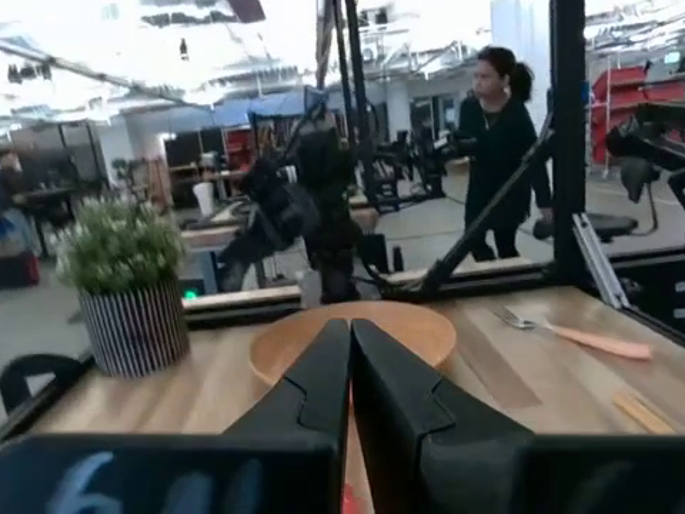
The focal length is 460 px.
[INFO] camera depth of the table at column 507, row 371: 0.51m.
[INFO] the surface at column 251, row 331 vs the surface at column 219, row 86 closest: The surface at column 251, row 331.
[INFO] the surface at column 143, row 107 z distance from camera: 4.49m.
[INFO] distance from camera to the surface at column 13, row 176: 4.33m.
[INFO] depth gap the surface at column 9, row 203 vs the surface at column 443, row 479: 4.31m.
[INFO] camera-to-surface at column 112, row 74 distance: 4.39m.
